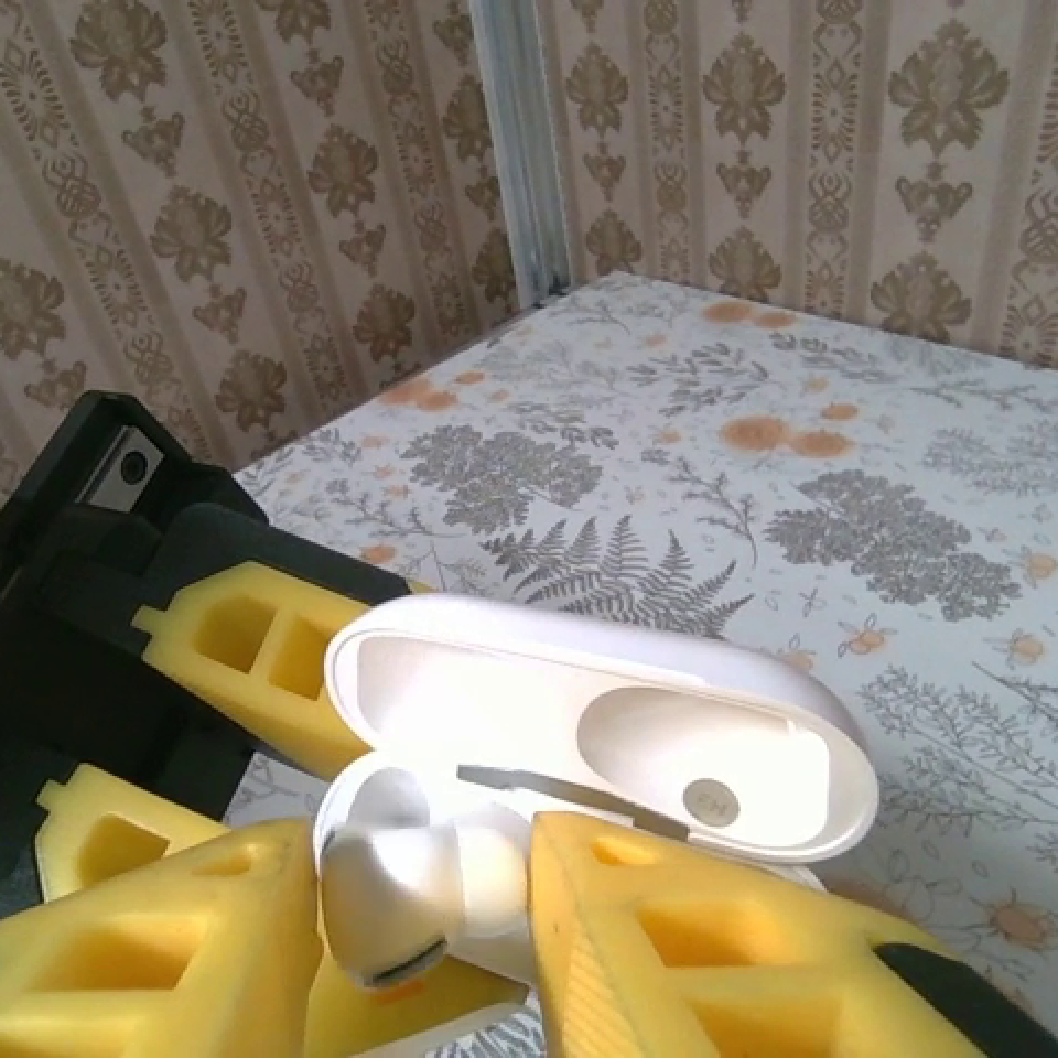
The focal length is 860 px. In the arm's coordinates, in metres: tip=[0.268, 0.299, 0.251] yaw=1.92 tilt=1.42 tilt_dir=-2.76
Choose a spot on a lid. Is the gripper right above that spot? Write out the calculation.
Lid: at (695, 728)
Going straight down, the gripper lands at: (425, 856)
Offset right in the image ~ 0.031 m
Offset up in the image ~ 0.004 m
Image right, in the arm's axes = (cos(yaw), sin(yaw)) = (cos(1.92), sin(1.92)) = (-0.342, 0.940)
Image up, in the arm's axes = (-sin(yaw), cos(yaw)) = (-0.940, -0.342)
Move = offset right * image right + offset up * image up = 0.031 * (-0.342, 0.940) + 0.004 * (-0.940, -0.342) = (-0.014, 0.028) m
New position = tip + move = (0.268, 0.299) + (-0.014, 0.028) = (0.254, 0.327) m
Length of the move = sqrt((-0.014)**2 + 0.028**2) = 0.031 m
Lined up (within 0.02 m)? 0.031 >= 0.02, so no
